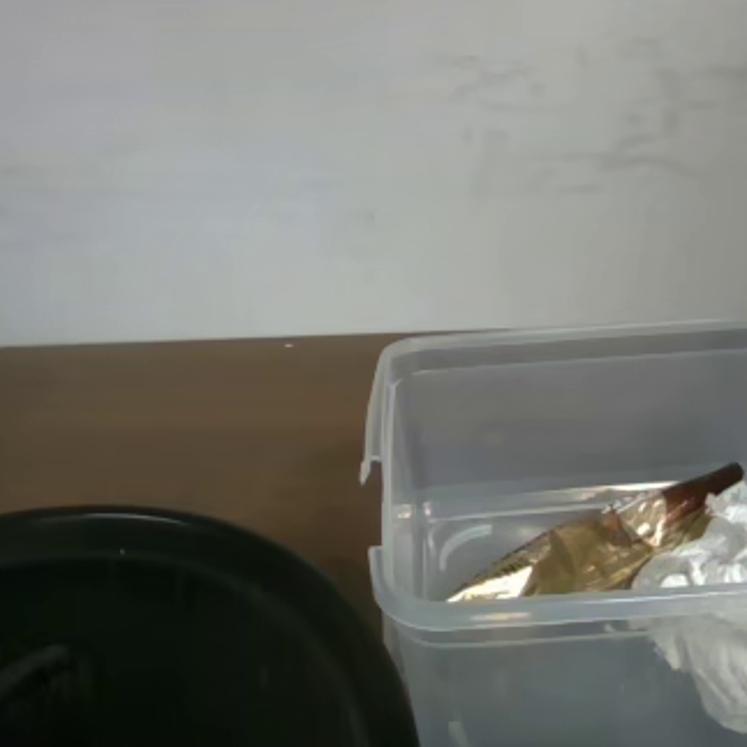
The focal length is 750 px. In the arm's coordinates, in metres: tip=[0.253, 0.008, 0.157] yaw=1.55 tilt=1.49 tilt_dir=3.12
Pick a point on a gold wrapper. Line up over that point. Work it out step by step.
Gold wrapper: at (590, 553)
Where the gripper would land: below the picture
Gap right in the picture ≈ 0.057 m
Gap up in the picture ≈ 0.197 m
Picture right, in the arm's axes = (cos(yaw), sin(yaw)) = (cos(1.55), sin(1.55)) = (0.021, 1.000)
Picture up, in the arm's axes = (-sin(yaw), cos(yaw)) = (-1.000, 0.021)
Move = gap right × picture right + gap up × picture up = 0.057 × (0.021, 1.000) + 0.197 × (-1.000, 0.021) = (-0.196, 0.061) m
Target = tip + move = (0.253, 0.008) + (-0.196, 0.061) = (0.057, 0.069) m
Distance to move = √((-0.196)² + 0.061²) = 0.205 m
Already lined up (within 0.02 m)? 0.205 ≥ 0.02, so no
